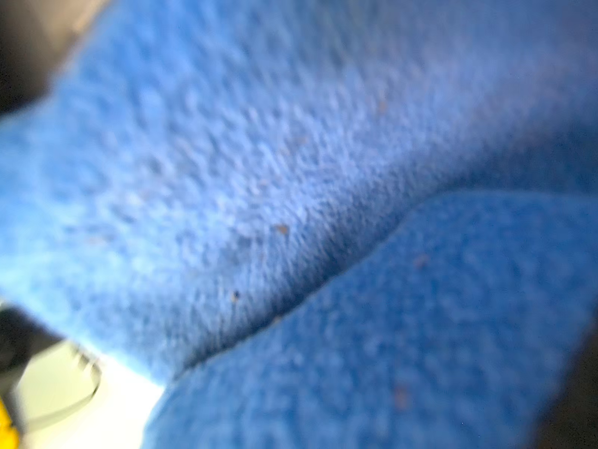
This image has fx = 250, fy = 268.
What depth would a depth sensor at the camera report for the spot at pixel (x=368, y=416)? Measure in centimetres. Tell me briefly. Roughly 5.1 centimetres.
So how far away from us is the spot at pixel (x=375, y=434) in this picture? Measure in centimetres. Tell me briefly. 5.0 centimetres.
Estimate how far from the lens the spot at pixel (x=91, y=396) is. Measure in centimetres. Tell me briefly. About 38.4 centimetres from the camera.
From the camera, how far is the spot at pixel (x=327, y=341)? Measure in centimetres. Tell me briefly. Around 6.1 centimetres.
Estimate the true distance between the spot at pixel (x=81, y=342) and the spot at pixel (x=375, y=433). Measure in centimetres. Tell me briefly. That's roughly 7.0 centimetres.
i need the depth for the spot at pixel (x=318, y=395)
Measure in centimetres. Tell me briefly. Estimated at 5.5 centimetres.
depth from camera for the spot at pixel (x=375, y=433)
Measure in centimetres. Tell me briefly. Close to 5.0 centimetres.
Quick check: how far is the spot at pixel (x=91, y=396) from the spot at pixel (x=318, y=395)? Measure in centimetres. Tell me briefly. Close to 47.8 centimetres.
